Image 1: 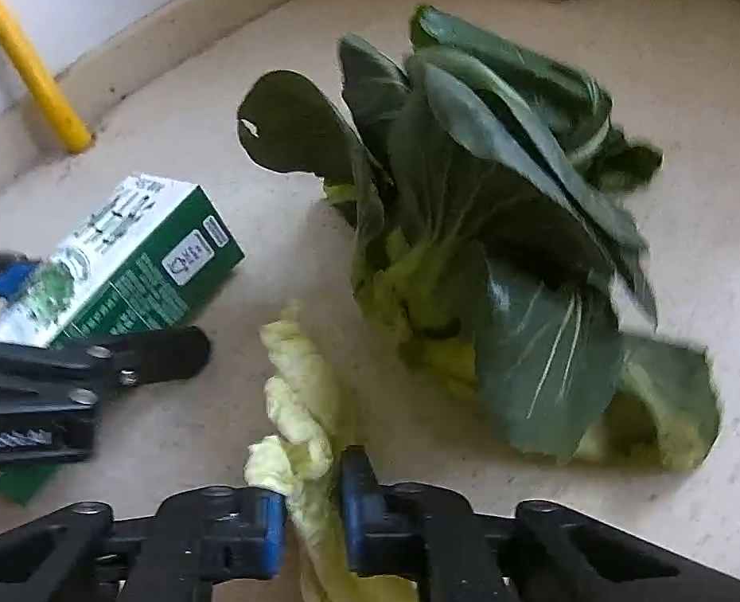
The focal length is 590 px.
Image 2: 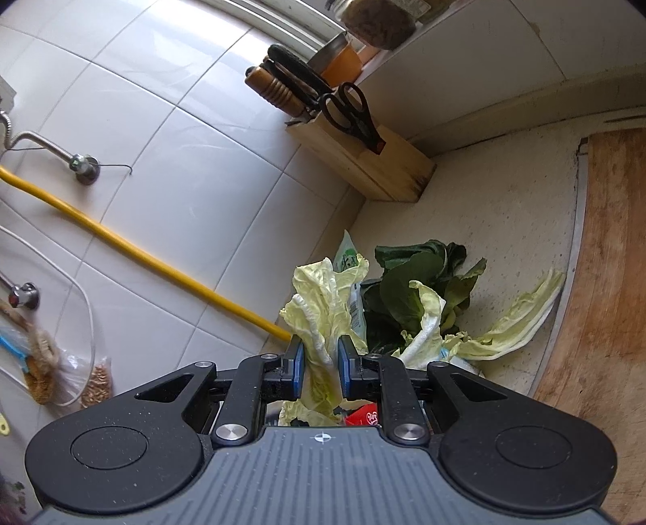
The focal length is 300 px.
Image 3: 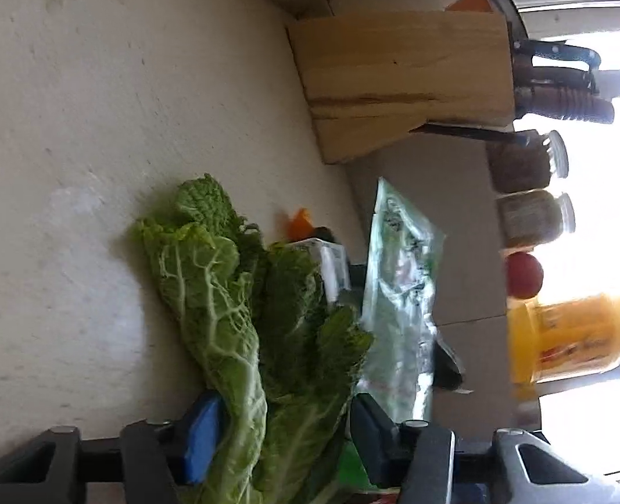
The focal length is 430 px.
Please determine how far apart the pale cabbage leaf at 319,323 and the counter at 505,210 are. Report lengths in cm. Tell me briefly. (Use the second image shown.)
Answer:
It comes to 28.4 centimeters.
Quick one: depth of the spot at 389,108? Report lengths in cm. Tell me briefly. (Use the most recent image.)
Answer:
Somewhere near 41.4 centimeters.
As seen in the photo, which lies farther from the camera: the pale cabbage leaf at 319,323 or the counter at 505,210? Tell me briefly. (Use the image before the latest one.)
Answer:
The farther one is the counter.
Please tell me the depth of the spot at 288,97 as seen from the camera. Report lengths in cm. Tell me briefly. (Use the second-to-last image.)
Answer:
The camera is 35.4 centimeters from the spot at 288,97.
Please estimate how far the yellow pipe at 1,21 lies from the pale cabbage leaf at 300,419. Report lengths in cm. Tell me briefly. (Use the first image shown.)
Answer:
My estimate is 35.5 centimeters.
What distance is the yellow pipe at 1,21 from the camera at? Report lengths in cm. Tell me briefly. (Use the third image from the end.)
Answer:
The camera is 30.7 centimeters from the yellow pipe at 1,21.
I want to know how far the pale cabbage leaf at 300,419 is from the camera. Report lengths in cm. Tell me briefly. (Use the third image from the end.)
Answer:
13.0 centimeters.
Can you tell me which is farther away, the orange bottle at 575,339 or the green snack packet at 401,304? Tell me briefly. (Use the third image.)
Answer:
The orange bottle is more distant.
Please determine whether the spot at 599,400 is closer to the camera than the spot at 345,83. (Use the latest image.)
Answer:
nope
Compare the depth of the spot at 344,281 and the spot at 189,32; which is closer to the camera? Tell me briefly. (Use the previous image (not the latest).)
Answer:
The spot at 344,281 is nearer the lens.
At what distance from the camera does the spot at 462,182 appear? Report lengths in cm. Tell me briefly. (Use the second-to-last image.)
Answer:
The spot at 462,182 sits about 38.5 centimeters away.
